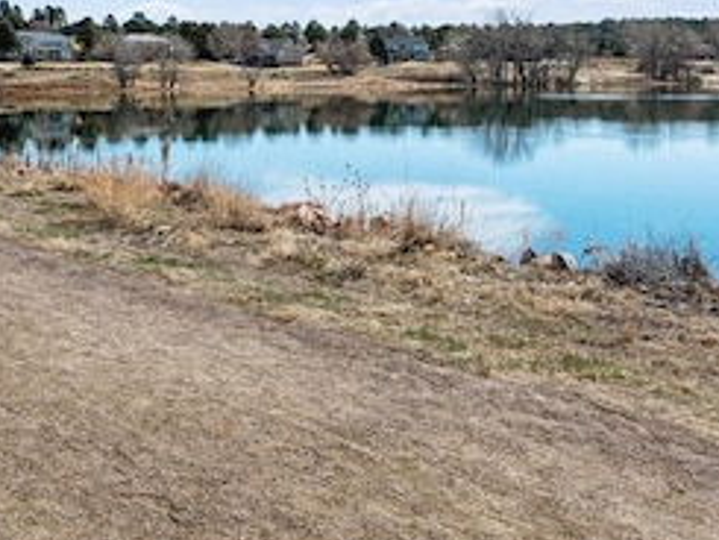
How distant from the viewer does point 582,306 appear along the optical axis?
9.38 meters

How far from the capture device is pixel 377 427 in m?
6.14

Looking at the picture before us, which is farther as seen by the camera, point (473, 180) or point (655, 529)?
point (473, 180)

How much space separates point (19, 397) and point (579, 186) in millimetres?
24655

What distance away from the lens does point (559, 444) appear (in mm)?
6007

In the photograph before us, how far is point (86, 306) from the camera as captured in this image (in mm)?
8561

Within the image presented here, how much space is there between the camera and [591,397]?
687cm

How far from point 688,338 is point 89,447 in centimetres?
458

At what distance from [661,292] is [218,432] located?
19.3 feet

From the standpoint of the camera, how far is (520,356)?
25.5 ft

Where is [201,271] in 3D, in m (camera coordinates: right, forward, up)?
(-1.38, 10.19, -0.01)

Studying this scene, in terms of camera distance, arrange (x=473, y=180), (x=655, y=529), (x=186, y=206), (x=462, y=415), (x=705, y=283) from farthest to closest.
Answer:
(x=473, y=180), (x=186, y=206), (x=705, y=283), (x=462, y=415), (x=655, y=529)

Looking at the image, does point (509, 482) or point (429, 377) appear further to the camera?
point (429, 377)

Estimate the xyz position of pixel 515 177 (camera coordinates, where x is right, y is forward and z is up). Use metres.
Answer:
(4.04, 31.40, 2.46)

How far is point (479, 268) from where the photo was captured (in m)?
11.3

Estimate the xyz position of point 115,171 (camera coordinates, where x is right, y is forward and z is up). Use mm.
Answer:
(-3303, 15747, 1324)

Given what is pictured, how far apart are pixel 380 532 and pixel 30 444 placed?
179cm

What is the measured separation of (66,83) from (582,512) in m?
72.5

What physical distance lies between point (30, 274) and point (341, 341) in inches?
125

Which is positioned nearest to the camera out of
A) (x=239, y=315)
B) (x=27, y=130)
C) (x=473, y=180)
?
(x=239, y=315)

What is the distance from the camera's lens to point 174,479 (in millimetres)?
5241

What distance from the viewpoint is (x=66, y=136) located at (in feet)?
136
